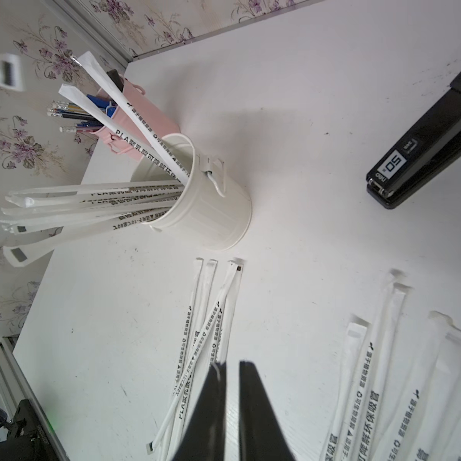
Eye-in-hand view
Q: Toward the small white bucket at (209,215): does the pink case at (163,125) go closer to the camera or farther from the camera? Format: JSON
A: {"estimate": "closer"}
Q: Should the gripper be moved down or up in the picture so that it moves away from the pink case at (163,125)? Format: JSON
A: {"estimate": "down"}
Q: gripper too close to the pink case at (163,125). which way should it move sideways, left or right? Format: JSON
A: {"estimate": "right"}
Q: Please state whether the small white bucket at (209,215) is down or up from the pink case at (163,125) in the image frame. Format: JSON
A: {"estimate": "down"}
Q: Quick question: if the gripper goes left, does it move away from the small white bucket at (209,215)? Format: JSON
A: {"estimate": false}
